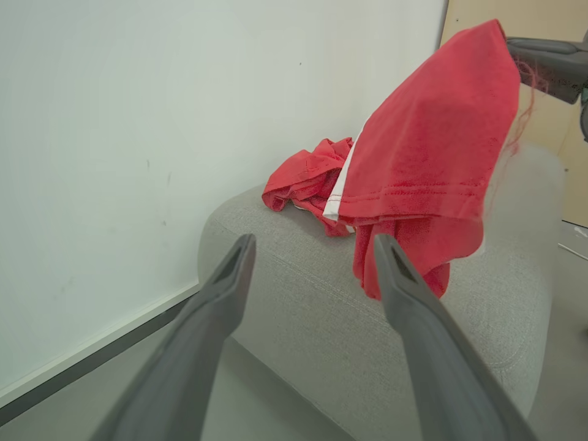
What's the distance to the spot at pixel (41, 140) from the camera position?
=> 441 mm
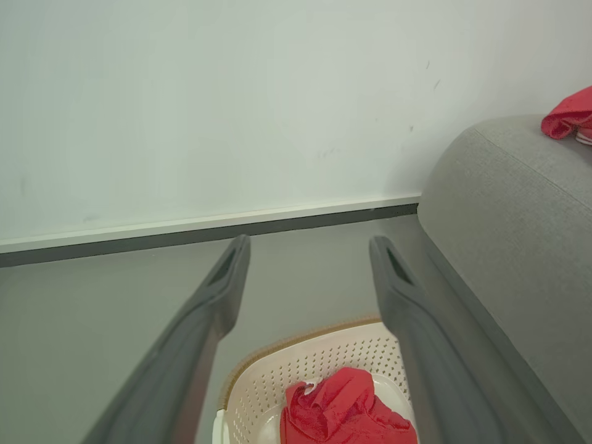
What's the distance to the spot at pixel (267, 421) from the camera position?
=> 435 mm
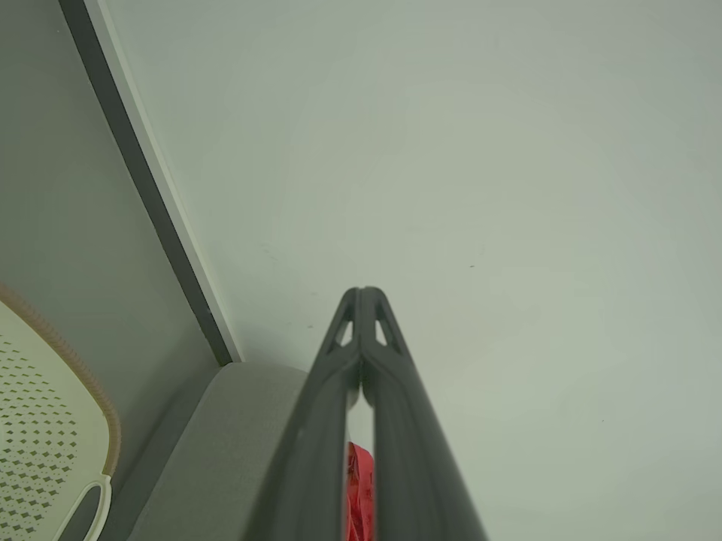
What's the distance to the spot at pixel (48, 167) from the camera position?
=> 507 mm
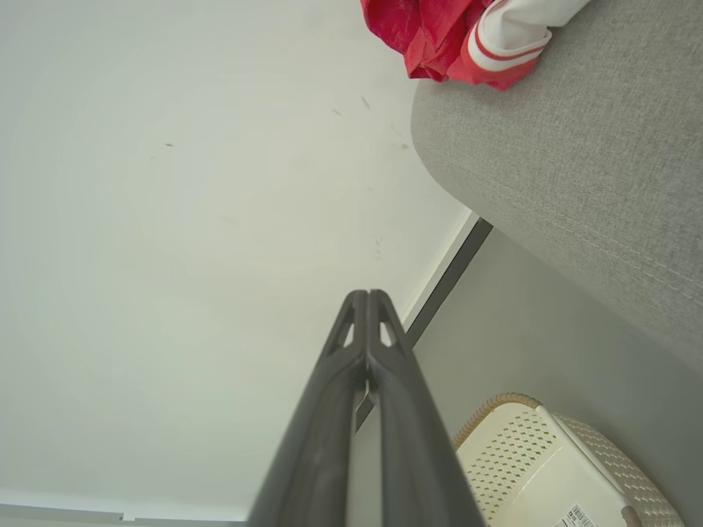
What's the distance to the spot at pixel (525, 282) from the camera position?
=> 617 mm
